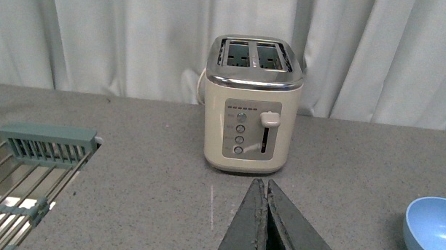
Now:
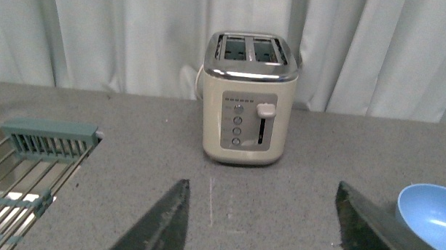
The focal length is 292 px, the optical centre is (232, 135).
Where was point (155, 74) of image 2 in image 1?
[156, 78]
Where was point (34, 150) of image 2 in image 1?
[32, 155]
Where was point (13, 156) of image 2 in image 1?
[10, 160]
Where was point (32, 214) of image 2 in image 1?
[28, 222]
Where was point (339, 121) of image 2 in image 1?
[343, 128]
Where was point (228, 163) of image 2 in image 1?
[230, 171]
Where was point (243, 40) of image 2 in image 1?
[247, 45]
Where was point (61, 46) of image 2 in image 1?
[61, 48]
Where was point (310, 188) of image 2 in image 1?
[314, 199]
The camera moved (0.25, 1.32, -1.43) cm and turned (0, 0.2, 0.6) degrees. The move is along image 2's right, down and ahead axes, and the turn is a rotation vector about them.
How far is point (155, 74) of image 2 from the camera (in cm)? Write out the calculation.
Match in image 1: (156, 78)
Lens distortion: small
With the camera's turn undone = (156, 78) rotated by (0, -0.2, -0.6) degrees = (154, 79)
Parallax in y = 79 - 74 = 5 px, too small to triangulate
Estimated depth ~ 73.2 cm
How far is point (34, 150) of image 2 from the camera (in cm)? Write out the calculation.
Match in image 1: (32, 155)
Lens distortion: small
With the camera's turn undone = (32, 155) rotated by (0, -0.2, -0.6) degrees = (31, 157)
Parallax in y = 157 - 150 = 7 px, too small to triangulate
Estimated depth ~ 62.6 cm
